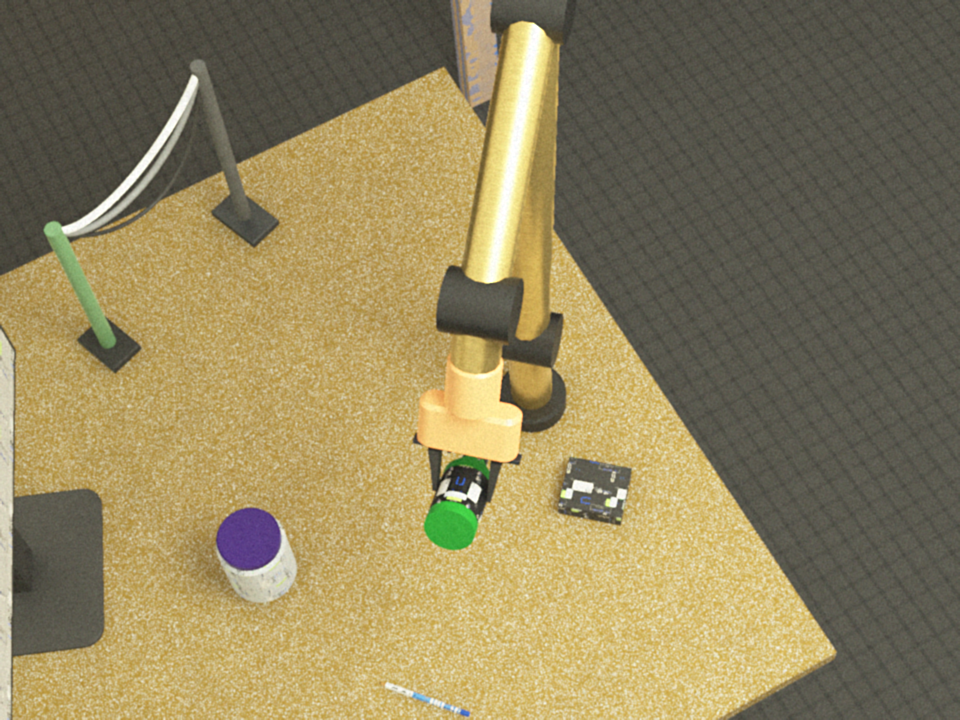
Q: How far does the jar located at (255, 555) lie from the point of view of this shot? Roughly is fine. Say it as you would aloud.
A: two hundred twenty-seven centimetres
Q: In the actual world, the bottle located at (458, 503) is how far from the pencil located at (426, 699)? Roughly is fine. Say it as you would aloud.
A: forty centimetres
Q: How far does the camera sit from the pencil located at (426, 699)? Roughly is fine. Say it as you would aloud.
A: two hundred twenty-nine centimetres
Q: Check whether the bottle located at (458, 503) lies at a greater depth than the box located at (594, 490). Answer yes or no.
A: no
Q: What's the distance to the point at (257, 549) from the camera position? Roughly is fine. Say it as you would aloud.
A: two hundred twenty-seven centimetres
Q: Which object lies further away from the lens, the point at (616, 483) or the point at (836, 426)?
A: the point at (836, 426)
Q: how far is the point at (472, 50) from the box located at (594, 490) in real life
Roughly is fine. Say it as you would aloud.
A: one hundred forty-six centimetres
